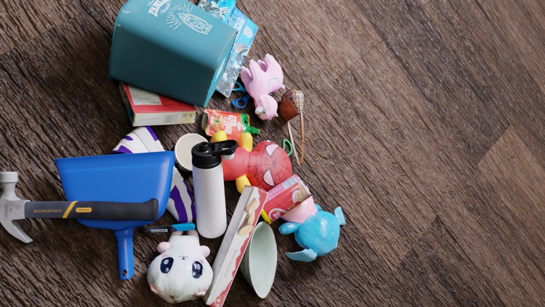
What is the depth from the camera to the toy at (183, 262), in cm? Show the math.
Opposite edges: (178, 231), (178, 303)
Real size across the line of sight ≈ 15.5 cm
Size in pixels = 303 - 231 = 72 px
Focal length ≈ 500 px
Depth = focal length · real size / size in pixels = 500 · 15.5 / 72 = 107.6 cm
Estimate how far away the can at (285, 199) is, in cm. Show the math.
Opposite edges: (260, 215), (305, 184)
Real size across the line of sight ≈ 12.7 cm
Size in pixels = √((305 - 260)² + (215 - 184)²) = 55 px
Depth = focal length · real size / size in pixels = 500 · 12.7 / 55 = 115.5 cm
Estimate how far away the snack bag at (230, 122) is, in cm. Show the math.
Opposite edges: (201, 122), (259, 130)
Real size across the line of sight ≈ 14.7 cm
Size in pixels = √((259 - 201)² + (130 - 122)²) = 59 px
Depth = focal length · real size / size in pixels = 500 · 14.7 / 59 = 124.6 cm
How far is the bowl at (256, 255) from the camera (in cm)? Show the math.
Opposite edges: (261, 221), (263, 298)
Real size across the line of sight ≈ 17.8 cm
Size in pixels = √((263 - 261)² + (298 - 221)²) = 77 px
Depth = focal length · real size / size in pixels = 500 · 17.8 / 77 = 115.6 cm
